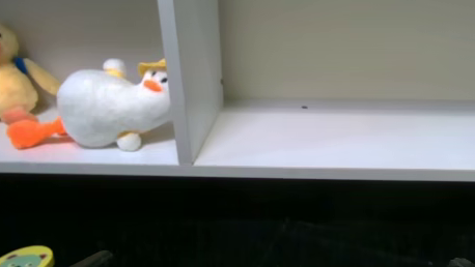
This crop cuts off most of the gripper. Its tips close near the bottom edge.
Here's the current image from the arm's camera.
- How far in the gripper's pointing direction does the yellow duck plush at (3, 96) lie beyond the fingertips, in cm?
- About 28.6 cm
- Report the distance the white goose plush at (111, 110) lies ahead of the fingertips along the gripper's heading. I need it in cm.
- About 22.5 cm
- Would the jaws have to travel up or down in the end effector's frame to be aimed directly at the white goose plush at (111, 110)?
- Down
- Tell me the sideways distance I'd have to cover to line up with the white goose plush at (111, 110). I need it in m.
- 0.165 m left
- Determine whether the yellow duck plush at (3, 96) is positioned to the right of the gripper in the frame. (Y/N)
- N
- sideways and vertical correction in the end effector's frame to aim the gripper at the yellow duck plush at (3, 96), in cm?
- 31.8 cm left, 4.6 cm down
